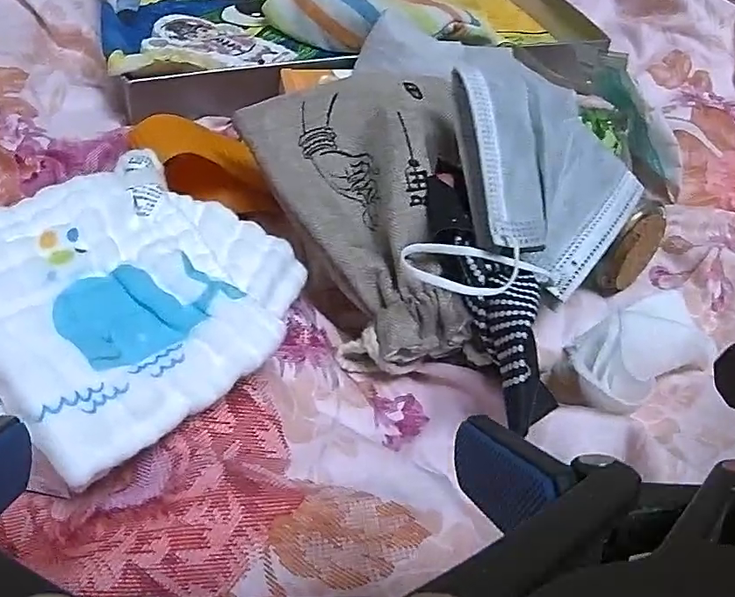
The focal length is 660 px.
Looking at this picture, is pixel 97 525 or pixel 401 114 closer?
pixel 97 525

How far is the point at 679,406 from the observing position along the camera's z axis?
0.294 meters

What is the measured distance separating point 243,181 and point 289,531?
0.615 ft

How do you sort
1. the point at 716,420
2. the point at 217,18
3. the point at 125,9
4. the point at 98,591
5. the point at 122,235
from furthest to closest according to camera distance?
the point at 217,18 → the point at 125,9 → the point at 716,420 → the point at 122,235 → the point at 98,591

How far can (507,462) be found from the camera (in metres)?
0.123

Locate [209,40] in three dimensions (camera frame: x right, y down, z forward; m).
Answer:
(-0.103, -0.175, 0.412)

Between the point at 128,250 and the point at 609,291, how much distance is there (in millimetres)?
251

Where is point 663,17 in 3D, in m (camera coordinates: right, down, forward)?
(0.299, -0.261, 0.552)

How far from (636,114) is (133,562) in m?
0.373

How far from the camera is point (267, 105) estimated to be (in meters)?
0.308

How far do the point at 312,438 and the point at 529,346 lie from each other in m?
0.092

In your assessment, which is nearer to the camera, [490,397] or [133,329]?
[133,329]

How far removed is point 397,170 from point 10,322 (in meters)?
0.171

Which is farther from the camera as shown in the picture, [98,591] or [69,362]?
[69,362]

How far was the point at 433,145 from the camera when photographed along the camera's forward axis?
29.3 centimetres

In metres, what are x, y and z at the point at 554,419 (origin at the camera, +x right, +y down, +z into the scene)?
(0.079, 0.050, 0.266)

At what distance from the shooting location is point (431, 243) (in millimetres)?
270

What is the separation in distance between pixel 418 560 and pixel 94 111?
0.319 m

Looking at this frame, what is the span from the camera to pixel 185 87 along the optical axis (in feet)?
1.189

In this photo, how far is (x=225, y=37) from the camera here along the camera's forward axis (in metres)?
0.422

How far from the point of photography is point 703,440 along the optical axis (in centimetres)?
28.3

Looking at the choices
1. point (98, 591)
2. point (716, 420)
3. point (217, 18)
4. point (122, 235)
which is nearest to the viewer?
point (98, 591)

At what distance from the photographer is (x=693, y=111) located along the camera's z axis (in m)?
0.468
